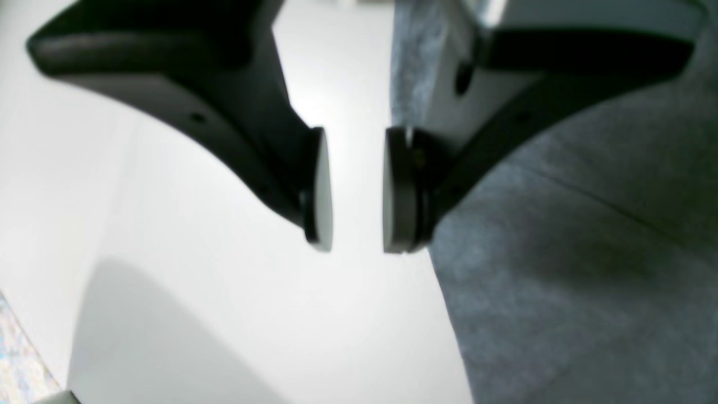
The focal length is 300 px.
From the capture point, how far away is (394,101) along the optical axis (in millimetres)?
202

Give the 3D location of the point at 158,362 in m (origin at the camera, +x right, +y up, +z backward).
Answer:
(-0.204, -0.162, -0.310)

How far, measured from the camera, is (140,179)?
0.299 m

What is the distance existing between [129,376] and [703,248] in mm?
492

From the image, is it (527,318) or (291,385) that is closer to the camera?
(527,318)

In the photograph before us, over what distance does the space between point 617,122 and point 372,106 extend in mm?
140

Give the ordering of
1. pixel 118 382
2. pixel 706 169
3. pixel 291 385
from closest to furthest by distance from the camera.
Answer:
1. pixel 706 169
2. pixel 291 385
3. pixel 118 382

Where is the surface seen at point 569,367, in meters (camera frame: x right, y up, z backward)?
(0.122, -0.097, -0.179)

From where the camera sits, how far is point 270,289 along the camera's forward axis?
257mm

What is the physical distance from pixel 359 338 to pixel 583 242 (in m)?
0.162

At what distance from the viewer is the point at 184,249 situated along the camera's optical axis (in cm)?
28.6

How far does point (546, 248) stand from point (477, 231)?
38 millimetres

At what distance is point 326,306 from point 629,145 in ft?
0.713

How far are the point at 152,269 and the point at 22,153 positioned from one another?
268 mm

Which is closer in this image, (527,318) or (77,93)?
(527,318)

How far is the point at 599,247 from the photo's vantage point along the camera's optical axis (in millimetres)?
170

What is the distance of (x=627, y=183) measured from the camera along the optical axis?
6.41 inches

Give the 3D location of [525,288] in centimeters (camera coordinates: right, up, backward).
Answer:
(9.9, -5.2, -18.4)

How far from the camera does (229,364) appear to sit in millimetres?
278

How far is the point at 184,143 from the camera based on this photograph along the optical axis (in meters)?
0.277

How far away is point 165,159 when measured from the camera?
28.6cm

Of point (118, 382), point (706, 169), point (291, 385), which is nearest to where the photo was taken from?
point (706, 169)

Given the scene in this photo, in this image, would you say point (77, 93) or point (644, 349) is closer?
point (644, 349)
